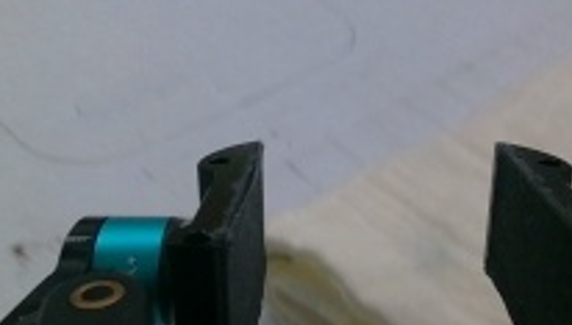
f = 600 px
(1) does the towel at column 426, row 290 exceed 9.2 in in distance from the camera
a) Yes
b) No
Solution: b
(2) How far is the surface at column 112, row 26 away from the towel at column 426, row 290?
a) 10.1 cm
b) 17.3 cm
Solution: b
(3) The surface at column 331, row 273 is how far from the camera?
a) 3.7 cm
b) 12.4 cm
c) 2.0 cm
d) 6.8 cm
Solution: b
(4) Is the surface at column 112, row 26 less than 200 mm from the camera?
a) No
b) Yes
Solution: a
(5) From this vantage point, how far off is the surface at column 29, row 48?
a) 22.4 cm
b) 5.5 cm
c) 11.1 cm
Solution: a
